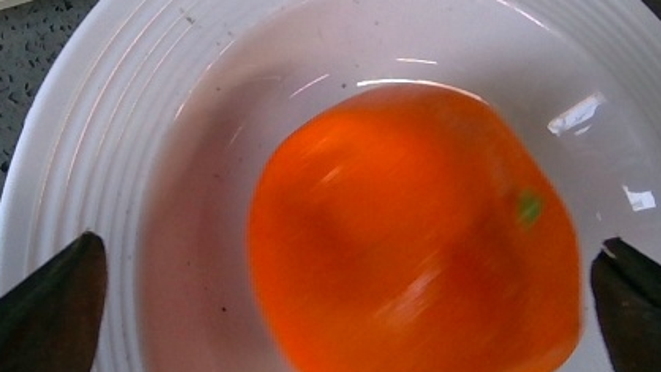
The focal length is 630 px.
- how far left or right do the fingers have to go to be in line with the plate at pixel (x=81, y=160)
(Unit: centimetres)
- Left 5.3 cm.
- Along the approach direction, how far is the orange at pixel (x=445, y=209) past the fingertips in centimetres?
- 2.2 cm.
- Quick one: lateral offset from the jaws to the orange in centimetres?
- Right 2.2 cm.
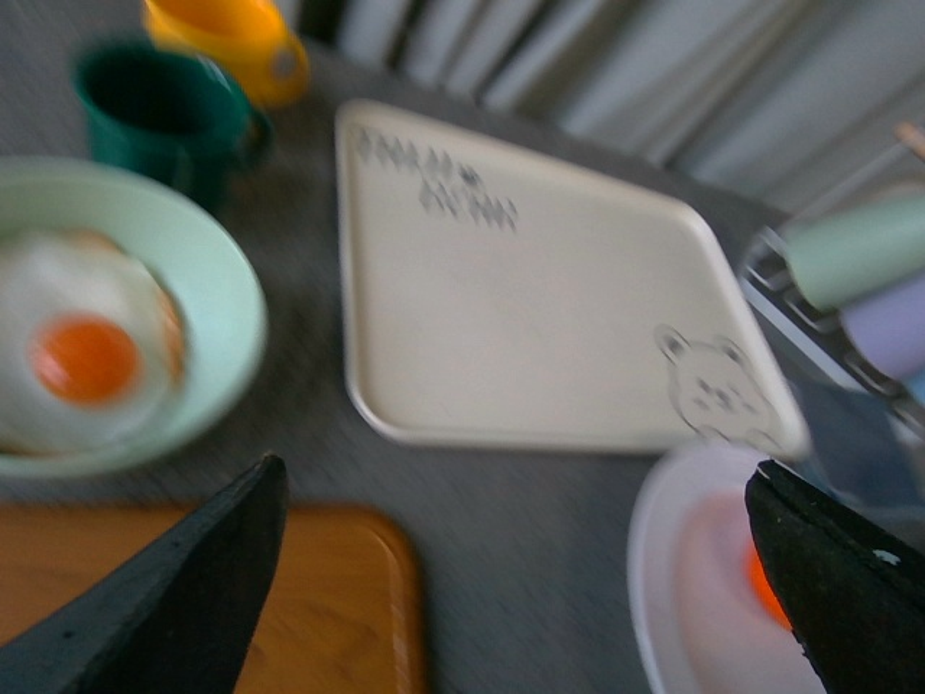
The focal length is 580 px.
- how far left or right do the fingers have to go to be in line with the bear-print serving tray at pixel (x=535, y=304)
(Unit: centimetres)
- Right 4.4 cm.
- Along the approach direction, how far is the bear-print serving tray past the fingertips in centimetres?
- 29.8 cm.
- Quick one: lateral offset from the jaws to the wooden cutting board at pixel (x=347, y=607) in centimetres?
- Left 5.6 cm.
